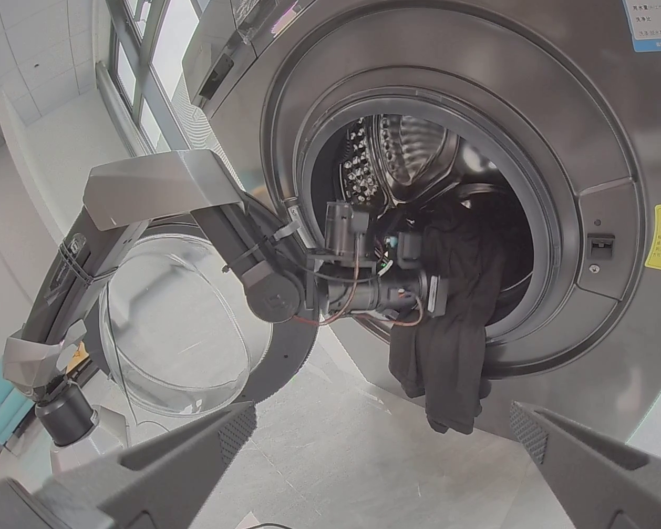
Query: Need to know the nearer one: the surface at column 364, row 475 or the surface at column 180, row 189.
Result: The surface at column 180, row 189
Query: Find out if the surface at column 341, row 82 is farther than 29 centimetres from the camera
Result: No
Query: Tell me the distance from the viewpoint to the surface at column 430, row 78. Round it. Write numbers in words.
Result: Seventeen centimetres
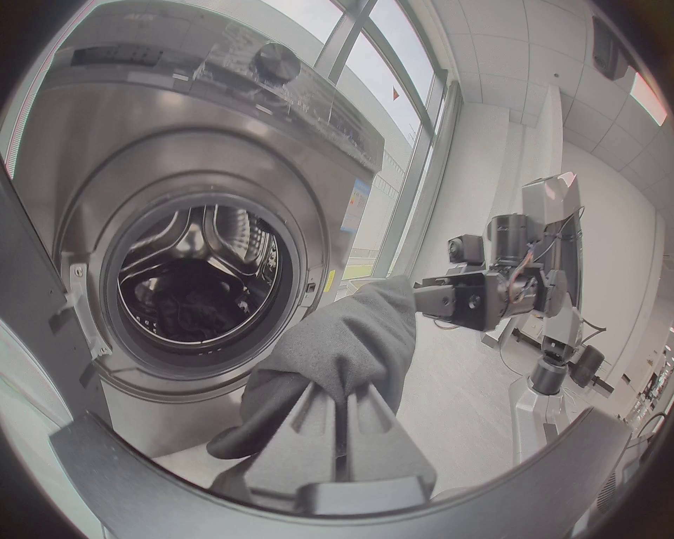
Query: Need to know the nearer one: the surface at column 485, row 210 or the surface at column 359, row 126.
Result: The surface at column 359, row 126
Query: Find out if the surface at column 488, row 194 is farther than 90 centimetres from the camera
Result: Yes
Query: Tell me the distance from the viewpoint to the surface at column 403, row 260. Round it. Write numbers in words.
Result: Two hundred fifteen centimetres
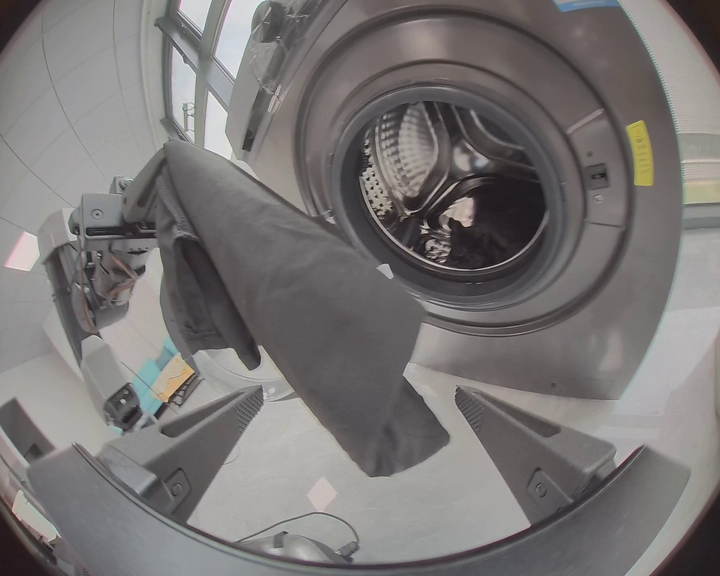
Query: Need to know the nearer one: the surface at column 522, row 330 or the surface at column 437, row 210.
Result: The surface at column 522, row 330
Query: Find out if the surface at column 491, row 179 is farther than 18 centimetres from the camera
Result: Yes
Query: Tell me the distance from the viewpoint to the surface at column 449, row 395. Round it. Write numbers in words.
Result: Fifty centimetres
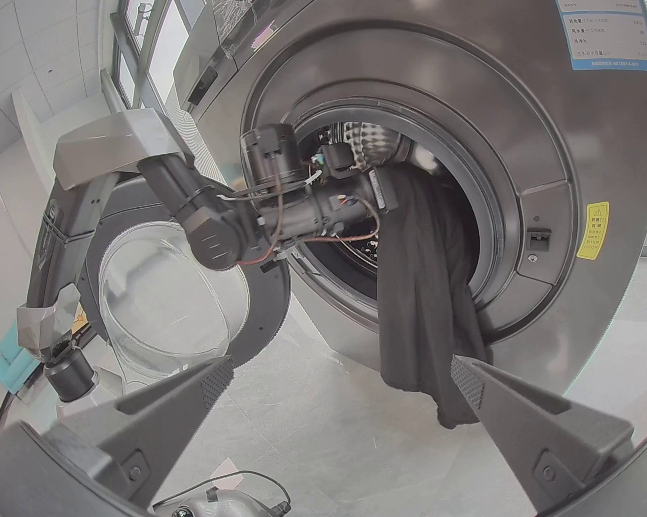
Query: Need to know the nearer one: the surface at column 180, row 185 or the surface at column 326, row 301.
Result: The surface at column 180, row 185
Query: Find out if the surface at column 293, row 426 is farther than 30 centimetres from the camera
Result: Yes
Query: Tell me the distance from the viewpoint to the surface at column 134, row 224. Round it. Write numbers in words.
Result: Thirty-three centimetres
